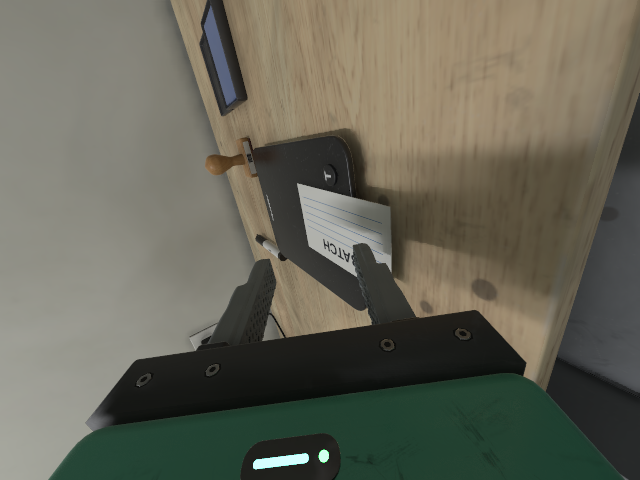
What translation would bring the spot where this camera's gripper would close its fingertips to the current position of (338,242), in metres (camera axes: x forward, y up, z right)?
(0.061, 0.014, 0.022)

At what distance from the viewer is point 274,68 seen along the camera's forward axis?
0.25 metres

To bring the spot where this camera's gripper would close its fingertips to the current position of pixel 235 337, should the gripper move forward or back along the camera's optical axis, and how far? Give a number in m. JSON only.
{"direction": "back", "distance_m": 0.065}

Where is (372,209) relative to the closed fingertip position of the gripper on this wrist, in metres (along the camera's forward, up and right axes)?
(0.005, 0.038, 0.041)

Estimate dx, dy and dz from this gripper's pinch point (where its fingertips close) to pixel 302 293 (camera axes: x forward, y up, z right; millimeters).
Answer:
(280, -82, -28)

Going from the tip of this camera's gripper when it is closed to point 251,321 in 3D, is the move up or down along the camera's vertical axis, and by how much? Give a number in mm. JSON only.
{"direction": "down", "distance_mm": 21}

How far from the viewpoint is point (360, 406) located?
5.3 cm

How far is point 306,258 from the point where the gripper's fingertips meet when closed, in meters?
0.15

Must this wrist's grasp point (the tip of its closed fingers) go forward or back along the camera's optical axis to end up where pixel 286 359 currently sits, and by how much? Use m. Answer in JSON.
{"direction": "back", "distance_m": 0.096}

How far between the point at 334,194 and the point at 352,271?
73 mm

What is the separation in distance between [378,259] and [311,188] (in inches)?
3.78

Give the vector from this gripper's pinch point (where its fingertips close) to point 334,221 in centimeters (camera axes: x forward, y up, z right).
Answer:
(5.3, 3.3, 1.8)

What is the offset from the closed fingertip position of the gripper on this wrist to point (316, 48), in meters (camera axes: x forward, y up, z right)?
(0.023, 0.165, 0.002)

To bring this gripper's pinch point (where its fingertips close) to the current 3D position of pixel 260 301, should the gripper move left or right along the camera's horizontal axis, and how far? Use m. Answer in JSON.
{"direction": "left", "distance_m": 0.027}

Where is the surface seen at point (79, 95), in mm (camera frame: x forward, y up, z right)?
(464, 279, -465)

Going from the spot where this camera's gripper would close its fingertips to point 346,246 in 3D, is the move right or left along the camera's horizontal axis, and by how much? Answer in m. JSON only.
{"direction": "right", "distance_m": 0.028}

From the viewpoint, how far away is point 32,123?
1.451 feet

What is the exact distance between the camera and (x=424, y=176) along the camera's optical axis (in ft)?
0.49

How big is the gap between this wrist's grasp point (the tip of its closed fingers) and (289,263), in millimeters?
287

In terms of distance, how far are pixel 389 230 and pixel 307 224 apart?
123mm
